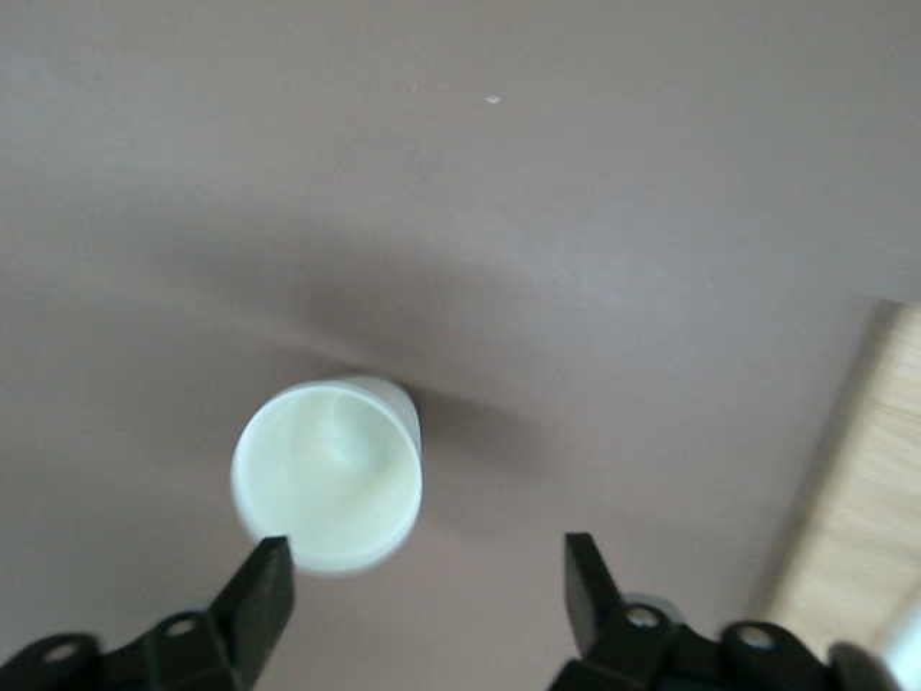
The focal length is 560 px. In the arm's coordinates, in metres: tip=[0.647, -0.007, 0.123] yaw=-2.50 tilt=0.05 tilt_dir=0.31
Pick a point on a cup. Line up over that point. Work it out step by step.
Cup: at (327, 457)
Going straight down, the gripper lands at: (452, 434)
Gap right in the image: about -0.063 m
Gap up in the image: about -0.007 m
Image right, in the arm's axes = (cos(yaw), sin(yaw)) = (cos(-2.50), sin(-2.50)) = (-0.801, -0.598)
Image up, in the arm's axes = (-sin(yaw), cos(yaw)) = (0.598, -0.801)
Move = gap right * image right + gap up * image up = -0.063 * (-0.801, -0.598) + (-0.007) * (0.598, -0.801) = (0.046, 0.043) m
Target = tip + move = (0.647, -0.007) + (0.046, 0.043) = (0.693, 0.036) m
Distance to move = sqrt(0.046^2 + 0.043^2) = 0.063 m
Lined up to begin with (within 0.02 m)? 0.063 >= 0.02, so no
